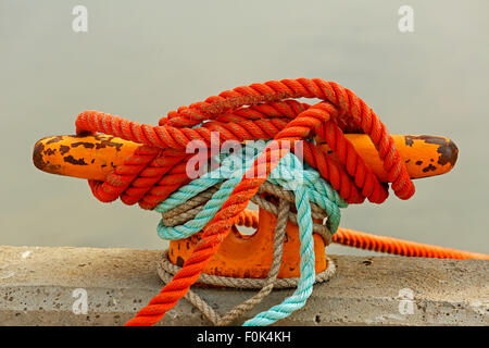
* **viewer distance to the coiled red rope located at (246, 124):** 108.3 cm.
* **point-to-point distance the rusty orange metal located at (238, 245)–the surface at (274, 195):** 8.1 cm.
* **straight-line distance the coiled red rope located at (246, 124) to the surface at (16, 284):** 35.0 cm.
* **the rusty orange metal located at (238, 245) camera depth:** 111.6 cm.
